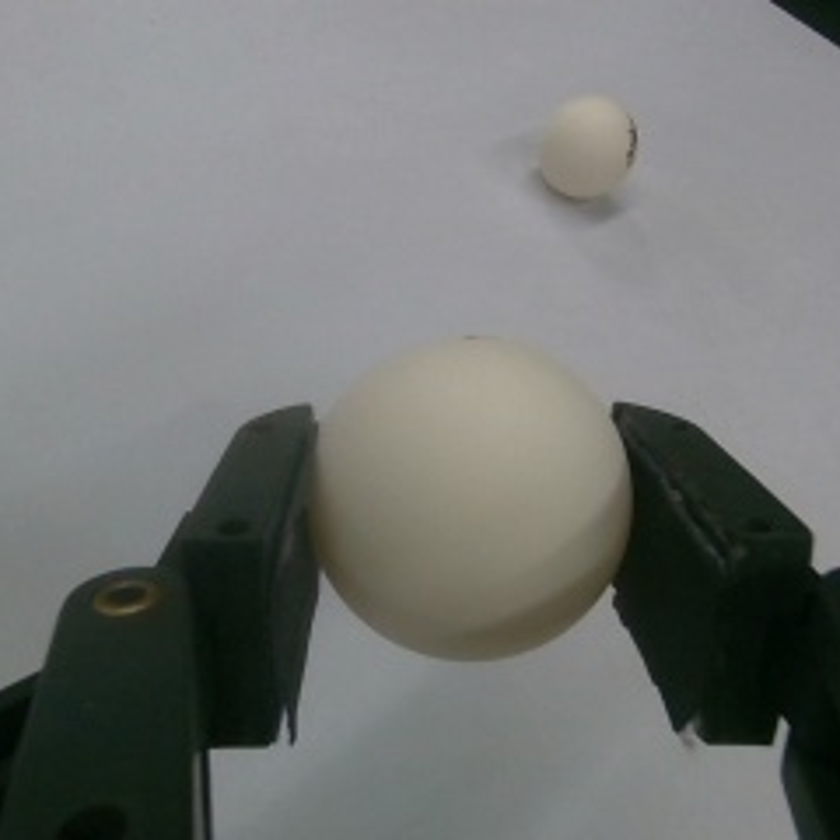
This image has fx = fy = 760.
Of the white ball seen at (586, 155) and the ping-pong ball seen at (467, 474), the one nearer the lens is the ping-pong ball.
The physical width of the white ball seen at (586, 155) comes out to 3.6 cm.
